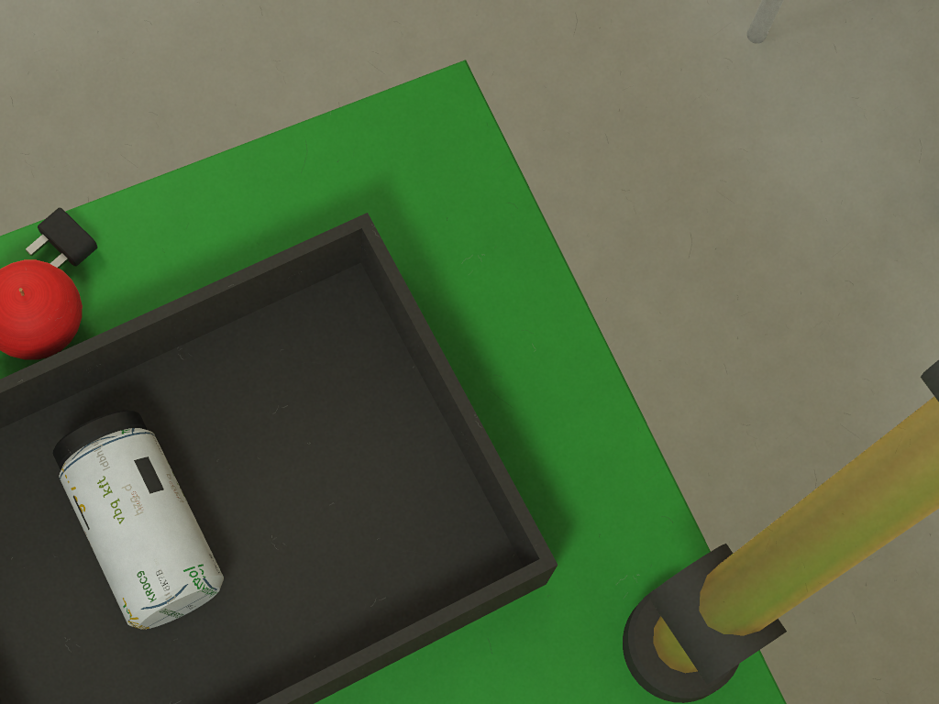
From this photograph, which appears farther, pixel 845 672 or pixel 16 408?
pixel 845 672

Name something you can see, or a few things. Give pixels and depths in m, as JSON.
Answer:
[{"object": "jar", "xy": [137, 520], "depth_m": 1.228}]

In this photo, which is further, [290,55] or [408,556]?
[290,55]

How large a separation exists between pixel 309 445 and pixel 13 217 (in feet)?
3.870

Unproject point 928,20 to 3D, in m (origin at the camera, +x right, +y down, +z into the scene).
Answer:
(0.671, -0.485, 2.563)

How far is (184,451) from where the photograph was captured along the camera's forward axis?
1.322 metres

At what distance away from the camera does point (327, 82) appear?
246.5cm

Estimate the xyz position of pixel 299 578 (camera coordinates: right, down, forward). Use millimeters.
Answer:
(-126, 168, 1298)

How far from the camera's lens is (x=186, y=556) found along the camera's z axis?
1.228m

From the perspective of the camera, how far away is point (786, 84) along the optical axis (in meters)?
2.514

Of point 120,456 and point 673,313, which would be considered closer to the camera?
point 120,456

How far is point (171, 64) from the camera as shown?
2457 mm

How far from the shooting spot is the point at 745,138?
248.3cm

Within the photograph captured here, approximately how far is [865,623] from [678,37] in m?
0.871

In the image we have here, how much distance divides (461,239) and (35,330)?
0.339 metres

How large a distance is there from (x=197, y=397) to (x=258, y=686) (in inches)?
8.82

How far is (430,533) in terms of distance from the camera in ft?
4.317

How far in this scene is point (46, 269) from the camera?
4.262 feet
